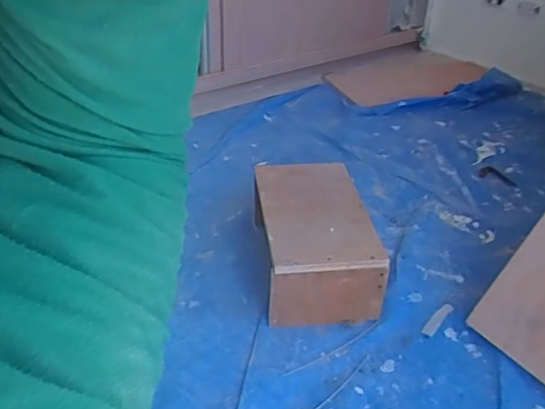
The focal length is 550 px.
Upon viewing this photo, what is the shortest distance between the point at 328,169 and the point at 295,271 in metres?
0.402

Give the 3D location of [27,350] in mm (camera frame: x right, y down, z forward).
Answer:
(-91, 54, 206)

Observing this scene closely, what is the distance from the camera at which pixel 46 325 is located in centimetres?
21.4

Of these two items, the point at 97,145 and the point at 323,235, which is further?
the point at 323,235

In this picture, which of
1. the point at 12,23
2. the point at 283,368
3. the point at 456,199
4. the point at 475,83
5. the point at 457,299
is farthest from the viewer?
the point at 475,83

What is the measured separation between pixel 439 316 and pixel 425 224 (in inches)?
11.52

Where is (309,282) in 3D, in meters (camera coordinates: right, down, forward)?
(0.073, 0.153, 1.084)

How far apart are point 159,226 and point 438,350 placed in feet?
3.277

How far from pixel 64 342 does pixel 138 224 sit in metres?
0.066

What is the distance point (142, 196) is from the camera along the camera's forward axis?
10.33 inches

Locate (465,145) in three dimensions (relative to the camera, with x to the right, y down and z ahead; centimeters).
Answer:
(66.3, -20.4, 189.6)

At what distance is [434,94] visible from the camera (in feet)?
7.622

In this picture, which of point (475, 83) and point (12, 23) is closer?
point (12, 23)

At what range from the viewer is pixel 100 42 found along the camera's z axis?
228mm

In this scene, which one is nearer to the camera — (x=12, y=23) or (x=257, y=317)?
(x=12, y=23)

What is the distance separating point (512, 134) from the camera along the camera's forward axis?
7.152 feet

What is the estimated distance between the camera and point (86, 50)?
22.8cm

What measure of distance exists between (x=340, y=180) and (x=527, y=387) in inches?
23.60

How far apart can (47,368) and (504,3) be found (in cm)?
249.4

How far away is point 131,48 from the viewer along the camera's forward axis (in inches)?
9.35

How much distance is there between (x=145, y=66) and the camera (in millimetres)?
249

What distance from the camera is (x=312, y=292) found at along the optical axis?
110.9 centimetres

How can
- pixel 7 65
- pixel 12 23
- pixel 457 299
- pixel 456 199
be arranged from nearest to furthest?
pixel 12 23 → pixel 7 65 → pixel 457 299 → pixel 456 199
